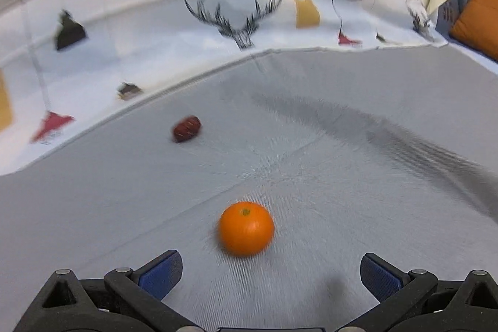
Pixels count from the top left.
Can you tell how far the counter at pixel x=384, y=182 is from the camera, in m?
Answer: ~0.226 m
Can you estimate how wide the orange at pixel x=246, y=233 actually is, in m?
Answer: ~0.038 m
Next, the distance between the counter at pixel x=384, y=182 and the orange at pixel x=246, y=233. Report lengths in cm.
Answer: ~13.1 cm
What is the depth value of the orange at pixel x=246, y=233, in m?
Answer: ~0.171 m
